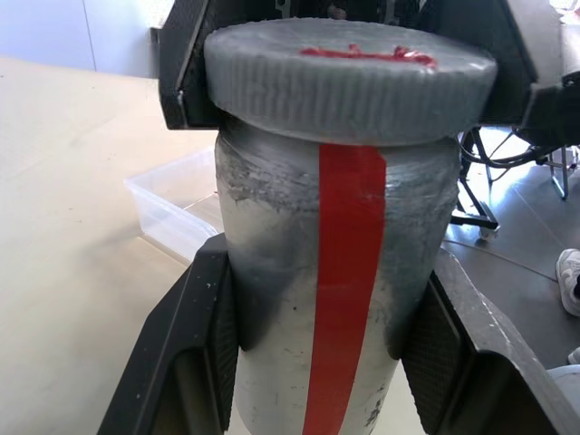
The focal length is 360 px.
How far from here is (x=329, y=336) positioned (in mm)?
66

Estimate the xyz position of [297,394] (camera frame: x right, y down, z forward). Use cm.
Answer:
(0.2, 3.8, 7.7)

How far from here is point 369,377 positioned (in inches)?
3.00

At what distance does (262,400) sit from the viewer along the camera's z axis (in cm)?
8.4

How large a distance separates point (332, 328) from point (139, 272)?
0.683 feet

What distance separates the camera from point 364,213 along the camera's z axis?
0.055m

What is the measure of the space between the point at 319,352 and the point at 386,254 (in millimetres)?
25

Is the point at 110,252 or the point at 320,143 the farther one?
the point at 110,252

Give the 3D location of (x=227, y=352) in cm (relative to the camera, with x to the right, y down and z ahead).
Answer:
(-1.2, 2.6, 7.0)

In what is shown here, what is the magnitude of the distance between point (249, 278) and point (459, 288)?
0.129 feet

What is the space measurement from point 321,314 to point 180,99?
0.043 meters

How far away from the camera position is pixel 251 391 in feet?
0.284

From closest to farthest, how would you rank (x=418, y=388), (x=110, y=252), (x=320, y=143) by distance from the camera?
(x=320, y=143)
(x=418, y=388)
(x=110, y=252)

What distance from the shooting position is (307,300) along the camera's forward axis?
0.206 ft

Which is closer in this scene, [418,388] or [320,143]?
[320,143]

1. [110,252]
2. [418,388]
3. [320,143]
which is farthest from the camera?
[110,252]

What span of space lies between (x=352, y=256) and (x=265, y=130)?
24mm

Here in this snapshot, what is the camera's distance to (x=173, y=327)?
0.198ft

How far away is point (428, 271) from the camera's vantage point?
0.066 m

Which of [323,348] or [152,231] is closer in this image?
[323,348]

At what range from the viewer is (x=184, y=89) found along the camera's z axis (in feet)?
0.185

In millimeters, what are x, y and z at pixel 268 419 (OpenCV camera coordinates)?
(-5, 49, 87)
